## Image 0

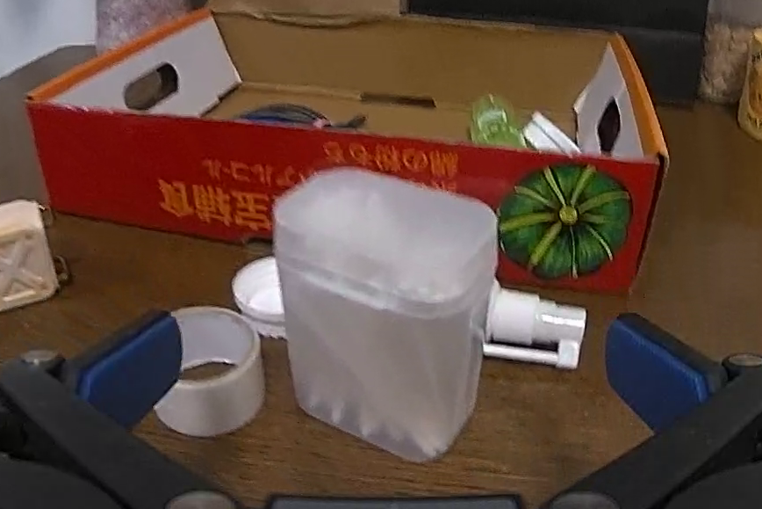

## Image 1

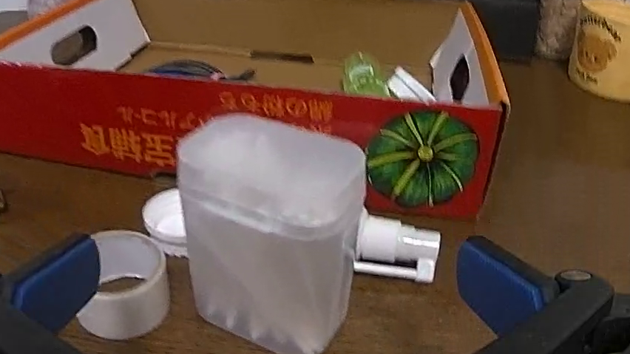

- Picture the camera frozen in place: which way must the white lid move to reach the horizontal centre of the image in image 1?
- right
